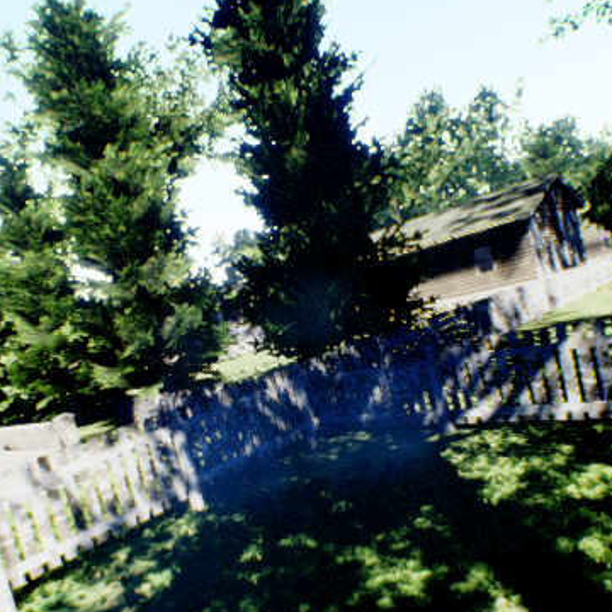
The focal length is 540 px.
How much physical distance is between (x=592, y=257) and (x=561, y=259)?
53682 millimetres

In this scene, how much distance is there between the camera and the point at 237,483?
7.91 metres

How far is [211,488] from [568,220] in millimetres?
34756

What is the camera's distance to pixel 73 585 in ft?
18.1

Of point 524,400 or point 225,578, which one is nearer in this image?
point 225,578

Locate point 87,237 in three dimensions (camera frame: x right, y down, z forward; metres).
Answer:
(-6.51, -1.99, 16.10)

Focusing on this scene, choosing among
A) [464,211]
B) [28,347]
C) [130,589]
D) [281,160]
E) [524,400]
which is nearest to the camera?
[130,589]

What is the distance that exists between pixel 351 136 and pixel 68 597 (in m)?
11.0

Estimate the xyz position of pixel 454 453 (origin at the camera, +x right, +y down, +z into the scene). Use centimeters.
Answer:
(197, 198, 723)

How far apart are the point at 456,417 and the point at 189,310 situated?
10.3 meters

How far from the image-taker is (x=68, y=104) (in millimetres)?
16496

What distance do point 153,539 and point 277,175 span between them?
30.1ft

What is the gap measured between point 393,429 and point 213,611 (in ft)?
17.8

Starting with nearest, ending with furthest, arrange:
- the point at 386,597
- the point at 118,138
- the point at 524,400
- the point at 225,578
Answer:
the point at 386,597 < the point at 225,578 < the point at 524,400 < the point at 118,138

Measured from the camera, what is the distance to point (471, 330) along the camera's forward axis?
601 inches

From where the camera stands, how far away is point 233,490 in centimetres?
775

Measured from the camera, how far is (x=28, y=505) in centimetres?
971

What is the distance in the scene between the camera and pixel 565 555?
4.07m

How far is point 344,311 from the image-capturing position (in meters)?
13.4

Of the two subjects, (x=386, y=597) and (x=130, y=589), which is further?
(x=130, y=589)

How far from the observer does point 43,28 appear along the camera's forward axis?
17.9m

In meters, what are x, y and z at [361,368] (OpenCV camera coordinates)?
(0.92, 1.09, 9.31)
